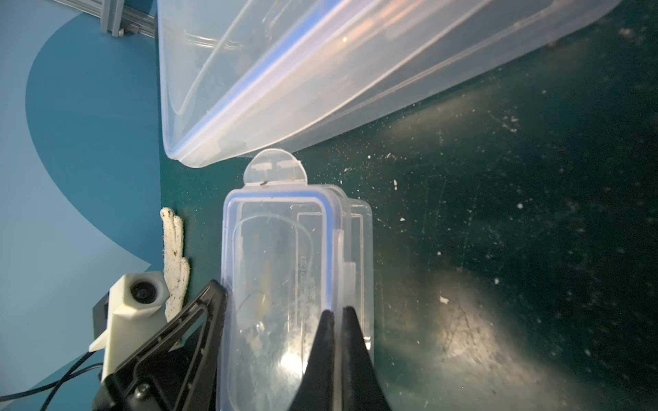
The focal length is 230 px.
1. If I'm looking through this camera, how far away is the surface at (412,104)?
Roughly 13 cm.
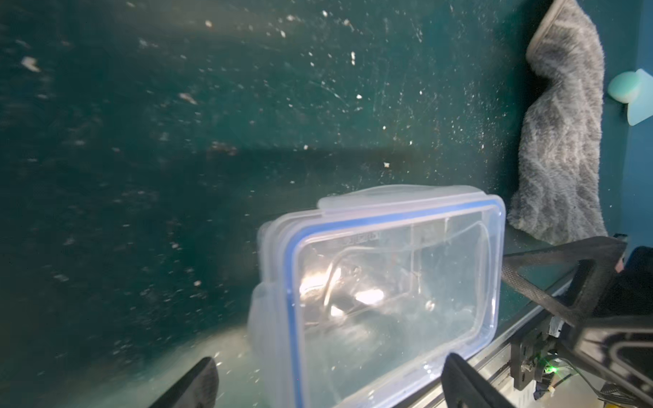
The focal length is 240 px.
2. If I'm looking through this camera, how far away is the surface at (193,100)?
Roughly 11 cm.
